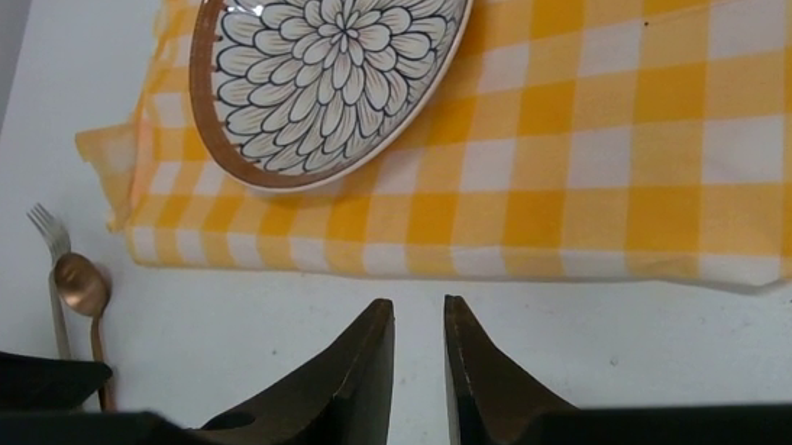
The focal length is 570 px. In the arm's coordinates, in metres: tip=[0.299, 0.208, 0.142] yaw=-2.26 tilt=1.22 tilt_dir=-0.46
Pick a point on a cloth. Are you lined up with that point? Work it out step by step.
Cloth: pixel (640, 115)
Where the gripper would land if it went straight down: (572, 344)
Offset right in the image ≈ 0.044 m
Offset up in the image ≈ 0.085 m
Image right, in the arm's axes = (cos(yaw), sin(yaw)) = (cos(-2.26), sin(-2.26)) = (-0.636, -0.772)
Image up, in the arm's axes = (-sin(yaw), cos(yaw)) = (0.772, -0.636)
Move = offset right × image right + offset up × image up = 0.044 × (-0.636, -0.772) + 0.085 × (0.772, -0.636) = (0.038, -0.088) m
New position = tip + move = (0.299, 0.208) + (0.038, -0.088) = (0.337, 0.120) m
Distance to move = √(0.038² + (-0.088)²) = 0.096 m
Lined up (within 0.02 m)? 0.096 ≥ 0.02, so no
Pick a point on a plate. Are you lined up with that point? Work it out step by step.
Plate: pixel (335, 13)
Where the gripper would land if it went straight down: (572, 344)
Offset right in the image ≈ -0.121 m
Offset up in the image ≈ 0.198 m
Image right, in the arm's axes = (cos(yaw), sin(yaw)) = (cos(-2.26), sin(-2.26)) = (-0.636, -0.772)
Image up, in the arm's axes = (-sin(yaw), cos(yaw)) = (0.772, -0.636)
Move = offset right × image right + offset up × image up = -0.121 × (-0.636, -0.772) + 0.198 × (0.772, -0.636) = (0.230, -0.033) m
New position = tip + move = (0.299, 0.208) + (0.230, -0.033) = (0.529, 0.175) m
Distance to move = √(0.230² + (-0.033)²) = 0.232 m
Lined up (within 0.02 m)? 0.232 ≥ 0.02, so no
